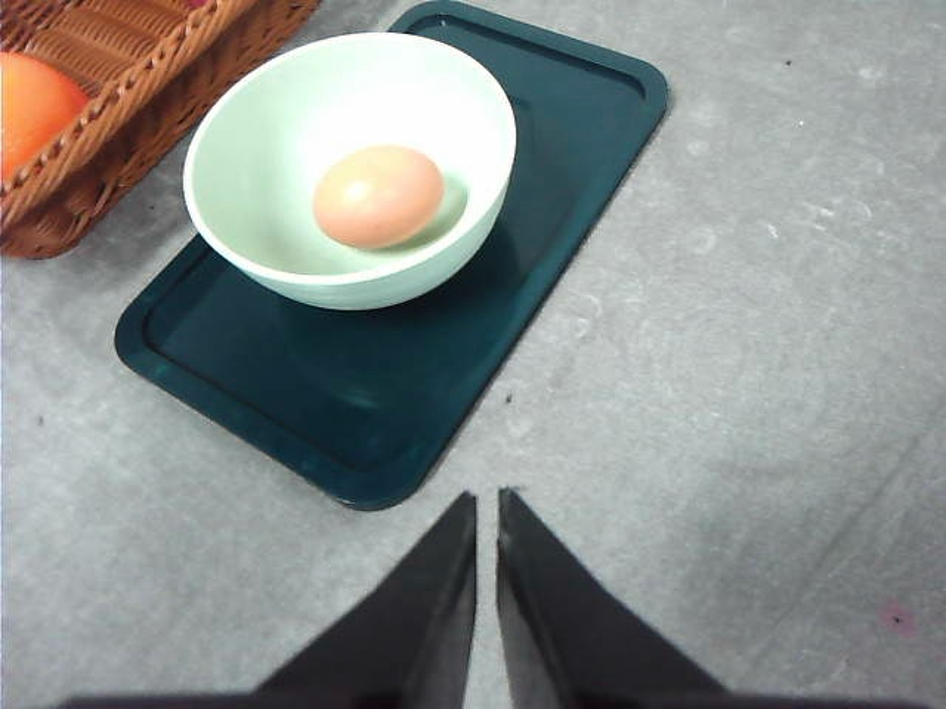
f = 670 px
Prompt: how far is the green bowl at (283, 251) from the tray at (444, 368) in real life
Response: 9 cm.

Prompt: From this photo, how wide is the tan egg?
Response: 6 cm.

